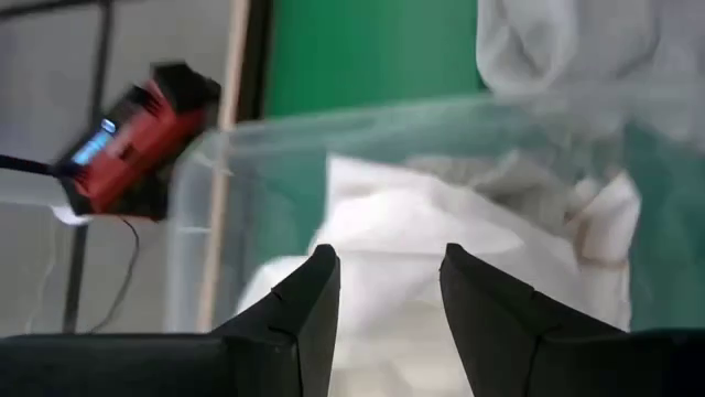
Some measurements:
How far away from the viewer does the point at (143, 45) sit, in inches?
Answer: ~58.2 inches.
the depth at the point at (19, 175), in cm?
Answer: ~125.6 centimetres.
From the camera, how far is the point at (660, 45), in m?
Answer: ~0.234 metres.
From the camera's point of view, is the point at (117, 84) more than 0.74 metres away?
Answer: Yep.
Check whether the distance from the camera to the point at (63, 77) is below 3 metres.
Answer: Yep.
